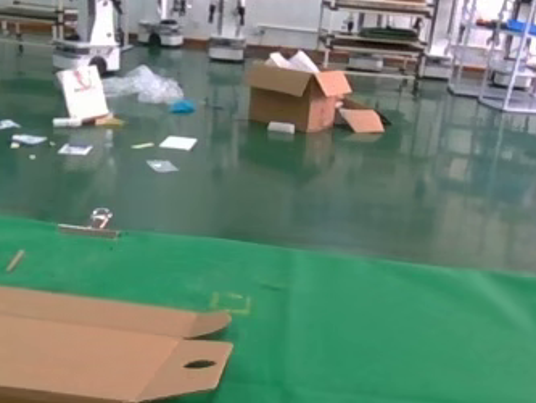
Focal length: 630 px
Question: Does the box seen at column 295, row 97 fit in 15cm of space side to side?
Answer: nope

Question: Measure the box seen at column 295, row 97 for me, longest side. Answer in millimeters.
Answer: Somewhere around 550mm.

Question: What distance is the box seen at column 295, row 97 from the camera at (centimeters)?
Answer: Depth: 395.3cm.

